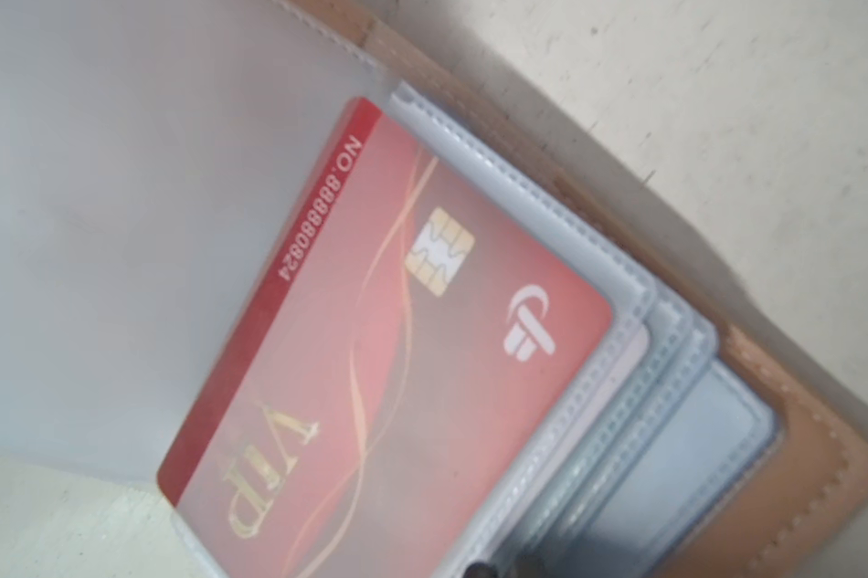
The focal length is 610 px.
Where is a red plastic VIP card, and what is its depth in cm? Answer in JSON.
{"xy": [416, 334], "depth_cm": 9.7}
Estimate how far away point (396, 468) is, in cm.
9.8
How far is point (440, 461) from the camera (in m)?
0.095
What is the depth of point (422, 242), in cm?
9.7
